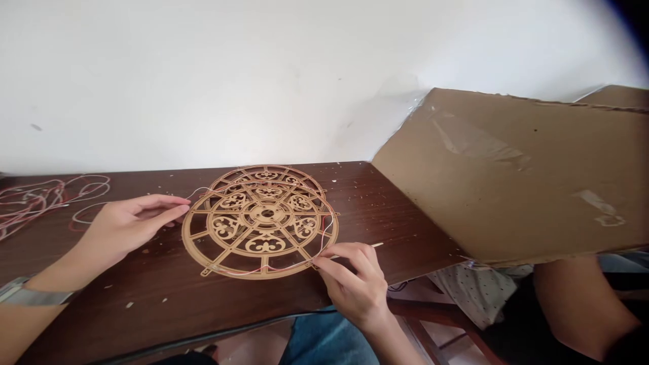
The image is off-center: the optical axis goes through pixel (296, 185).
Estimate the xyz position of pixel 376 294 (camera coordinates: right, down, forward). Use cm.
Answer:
(8.9, 16.1, 18.1)

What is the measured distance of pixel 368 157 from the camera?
1.755 feet

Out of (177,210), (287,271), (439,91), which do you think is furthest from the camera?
(439,91)

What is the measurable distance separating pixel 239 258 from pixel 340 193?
0.997ft

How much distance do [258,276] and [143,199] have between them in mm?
223

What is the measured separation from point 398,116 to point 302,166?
0.291 m

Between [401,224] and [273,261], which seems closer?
[273,261]

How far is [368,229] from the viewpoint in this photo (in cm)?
34.2

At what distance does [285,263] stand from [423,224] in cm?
33.6

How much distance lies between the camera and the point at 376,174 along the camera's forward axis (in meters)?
0.504

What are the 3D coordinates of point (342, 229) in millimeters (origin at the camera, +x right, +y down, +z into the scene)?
(95, 122, 335)

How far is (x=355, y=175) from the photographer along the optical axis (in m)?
0.483

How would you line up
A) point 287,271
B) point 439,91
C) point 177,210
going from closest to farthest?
point 287,271, point 177,210, point 439,91

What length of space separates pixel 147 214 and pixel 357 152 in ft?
1.733

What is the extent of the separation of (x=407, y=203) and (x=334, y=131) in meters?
0.308

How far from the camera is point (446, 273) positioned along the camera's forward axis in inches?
23.58

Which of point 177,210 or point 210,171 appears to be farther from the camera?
point 210,171

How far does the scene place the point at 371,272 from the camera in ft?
0.646

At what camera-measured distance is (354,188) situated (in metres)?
0.434

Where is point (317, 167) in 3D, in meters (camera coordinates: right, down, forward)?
(0.064, -0.068, 0.486)

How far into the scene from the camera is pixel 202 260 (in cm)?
21.3

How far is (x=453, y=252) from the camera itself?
33.6cm

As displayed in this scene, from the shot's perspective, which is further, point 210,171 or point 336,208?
point 210,171
